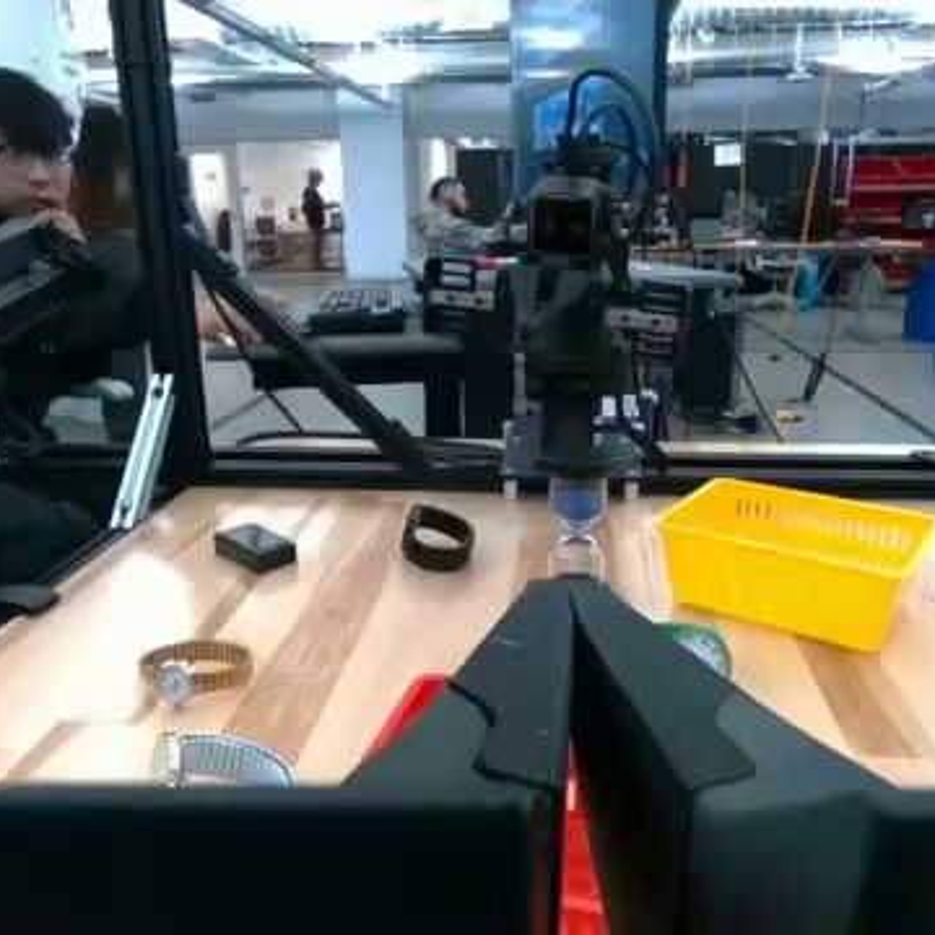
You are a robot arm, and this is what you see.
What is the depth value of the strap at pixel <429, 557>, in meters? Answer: About 0.609 meters from the camera.
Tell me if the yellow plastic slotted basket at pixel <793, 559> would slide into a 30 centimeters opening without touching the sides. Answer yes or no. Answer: Yes.
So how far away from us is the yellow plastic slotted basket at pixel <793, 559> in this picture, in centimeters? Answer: The depth is 48.9 centimeters.
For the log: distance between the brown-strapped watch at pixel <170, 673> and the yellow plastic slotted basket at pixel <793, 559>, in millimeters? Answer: 351 millimeters or so.
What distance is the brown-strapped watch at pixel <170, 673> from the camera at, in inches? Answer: Around 17.3 inches.
